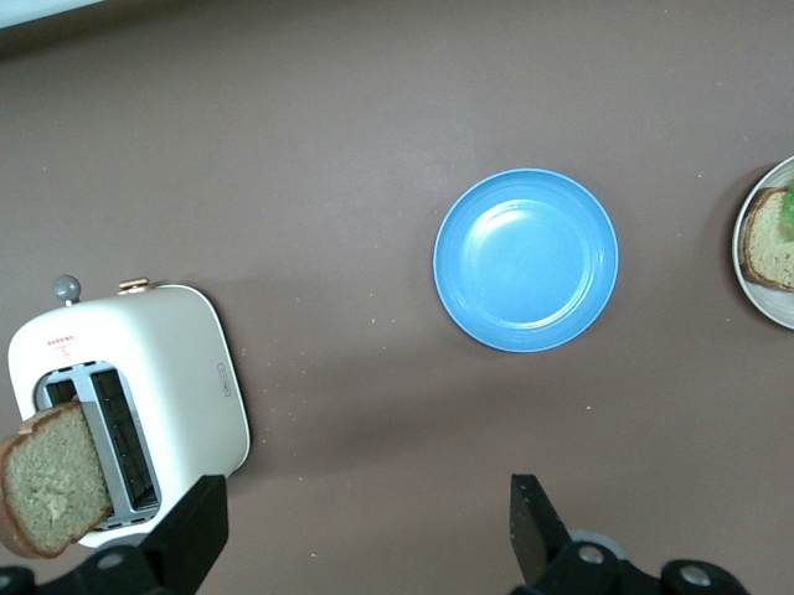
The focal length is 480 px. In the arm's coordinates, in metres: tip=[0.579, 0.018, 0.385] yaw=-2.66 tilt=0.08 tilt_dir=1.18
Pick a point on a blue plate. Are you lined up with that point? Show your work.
Blue plate: at (525, 260)
Where the gripper would land: (412, 309)
Offset right in the image ≈ 0.126 m
Offset up in the image ≈ 0.055 m
Image right, in the arm's axes = (cos(yaw), sin(yaw)) = (cos(-2.66), sin(-2.66)) = (-0.886, -0.463)
Image up, in the arm's axes = (-sin(yaw), cos(yaw)) = (0.463, -0.886)
Move = offset right × image right + offset up × image up = 0.126 × (-0.886, -0.463) + 0.055 × (0.463, -0.886) = (-0.086, -0.107) m
Goal = tip + move = (0.579, 0.018) + (-0.086, -0.107) = (0.493, -0.089) m
Distance to move = √((-0.086)² + (-0.107)²) = 0.137 m
Lined up (within 0.02 m)? 0.137 ≥ 0.02, so no
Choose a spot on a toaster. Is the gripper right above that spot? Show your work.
Toaster: at (142, 352)
Where the gripper would land: (412, 309)
Offset right in the image ≈ -0.227 m
Offset up in the image ≈ -0.010 m
Image right, in the arm's axes = (cos(yaw), sin(yaw)) = (cos(-2.66), sin(-2.66)) = (-0.886, -0.463)
Image up, in the arm's axes = (-sin(yaw), cos(yaw)) = (0.463, -0.886)
Move = offset right × image right + offset up × image up = -0.227 × (-0.886, -0.463) + (-0.010) × (0.463, -0.886) = (0.196, 0.114) m
Goal = tip + move = (0.579, 0.018) + (0.196, 0.114) = (0.775, 0.132) m
Distance to move = √(0.196² + 0.114²) = 0.227 m
Lined up (within 0.02 m)? 0.227 ≥ 0.02, so no
